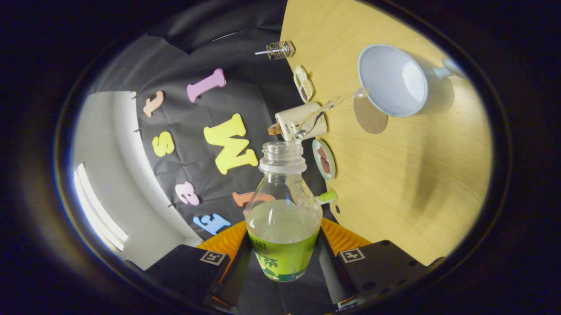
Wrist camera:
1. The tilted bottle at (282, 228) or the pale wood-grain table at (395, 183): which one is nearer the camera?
The tilted bottle sits closer.
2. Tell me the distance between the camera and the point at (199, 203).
36.4 inches, roughly.
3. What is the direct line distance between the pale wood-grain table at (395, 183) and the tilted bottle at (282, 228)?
About 10.8 inches.
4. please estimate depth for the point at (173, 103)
27.3 inches, roughly.
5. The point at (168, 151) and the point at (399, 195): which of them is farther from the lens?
It would be the point at (168, 151).
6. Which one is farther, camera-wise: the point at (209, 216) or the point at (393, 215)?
The more distant is the point at (209, 216).
